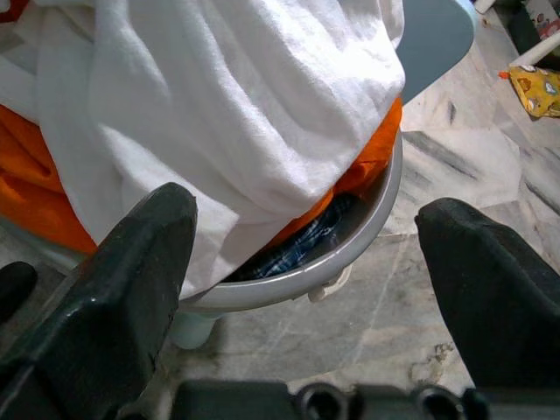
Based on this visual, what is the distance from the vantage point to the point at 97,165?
0.534 feet

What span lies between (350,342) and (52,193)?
792mm

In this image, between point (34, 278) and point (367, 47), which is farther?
point (34, 278)

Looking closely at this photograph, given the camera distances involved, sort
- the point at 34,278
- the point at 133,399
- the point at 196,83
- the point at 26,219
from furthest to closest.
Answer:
the point at 34,278 → the point at 26,219 → the point at 196,83 → the point at 133,399

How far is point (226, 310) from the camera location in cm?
21.2

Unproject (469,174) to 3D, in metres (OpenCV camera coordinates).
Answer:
(0.657, -0.113, 1.228)

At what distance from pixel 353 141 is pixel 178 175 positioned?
87mm

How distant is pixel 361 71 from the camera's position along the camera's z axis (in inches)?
6.97

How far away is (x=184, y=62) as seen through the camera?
0.469 ft

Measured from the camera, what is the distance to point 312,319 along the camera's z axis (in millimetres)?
834

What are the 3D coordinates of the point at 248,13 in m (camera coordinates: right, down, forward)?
(-0.012, -0.081, 0.150)

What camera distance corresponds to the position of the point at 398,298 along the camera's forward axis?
36.95 inches

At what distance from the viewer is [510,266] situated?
0.221ft

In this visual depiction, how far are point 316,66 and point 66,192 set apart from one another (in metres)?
0.130

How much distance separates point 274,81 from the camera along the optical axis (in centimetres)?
15.7

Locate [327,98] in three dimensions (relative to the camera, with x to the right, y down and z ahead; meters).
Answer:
(0.022, -0.050, 0.163)

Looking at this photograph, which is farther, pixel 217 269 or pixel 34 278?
pixel 34 278

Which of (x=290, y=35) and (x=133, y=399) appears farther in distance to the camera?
(x=290, y=35)

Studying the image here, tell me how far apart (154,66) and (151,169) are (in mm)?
43

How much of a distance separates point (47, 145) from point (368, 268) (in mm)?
872

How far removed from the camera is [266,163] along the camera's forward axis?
161 mm

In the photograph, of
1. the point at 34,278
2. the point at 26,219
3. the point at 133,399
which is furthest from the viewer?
the point at 34,278

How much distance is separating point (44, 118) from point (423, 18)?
34.6 centimetres
